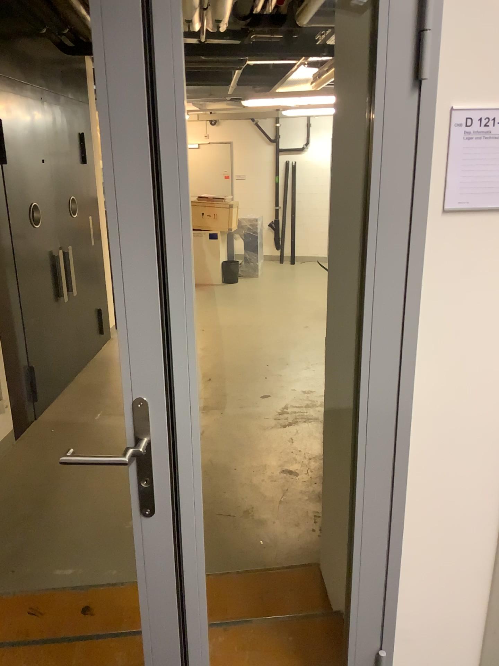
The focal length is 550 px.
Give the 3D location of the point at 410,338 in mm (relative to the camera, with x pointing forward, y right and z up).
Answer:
(1315, 386, -30)

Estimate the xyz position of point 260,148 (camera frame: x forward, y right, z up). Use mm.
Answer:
(3262, 68, 1046)

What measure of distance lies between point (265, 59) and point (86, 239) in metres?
1.47

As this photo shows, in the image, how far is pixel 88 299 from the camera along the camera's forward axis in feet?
11.4

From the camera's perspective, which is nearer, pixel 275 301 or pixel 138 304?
pixel 138 304

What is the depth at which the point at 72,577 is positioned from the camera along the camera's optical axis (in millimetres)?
2621

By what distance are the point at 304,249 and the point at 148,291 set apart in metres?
2.49

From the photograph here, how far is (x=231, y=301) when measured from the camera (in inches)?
137

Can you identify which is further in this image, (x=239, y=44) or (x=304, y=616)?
(x=239, y=44)

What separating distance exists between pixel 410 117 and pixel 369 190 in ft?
0.57

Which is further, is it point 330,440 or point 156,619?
point 330,440

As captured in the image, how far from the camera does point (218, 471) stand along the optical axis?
142 inches

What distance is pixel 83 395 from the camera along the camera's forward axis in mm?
3635

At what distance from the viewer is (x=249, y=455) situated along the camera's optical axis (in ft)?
12.5

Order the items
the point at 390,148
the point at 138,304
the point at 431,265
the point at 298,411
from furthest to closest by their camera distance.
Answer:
the point at 298,411
the point at 431,265
the point at 390,148
the point at 138,304

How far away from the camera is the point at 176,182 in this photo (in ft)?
3.80

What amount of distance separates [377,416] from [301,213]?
88.1 inches

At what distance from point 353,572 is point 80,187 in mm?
2583

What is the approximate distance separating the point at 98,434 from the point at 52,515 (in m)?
0.93

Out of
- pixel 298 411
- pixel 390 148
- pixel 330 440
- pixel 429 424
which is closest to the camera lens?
pixel 390 148

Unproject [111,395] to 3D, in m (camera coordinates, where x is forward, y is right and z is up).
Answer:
(3.66, -0.91, -0.46)

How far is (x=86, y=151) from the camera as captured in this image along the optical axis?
314 cm

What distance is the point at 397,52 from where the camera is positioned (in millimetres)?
1123
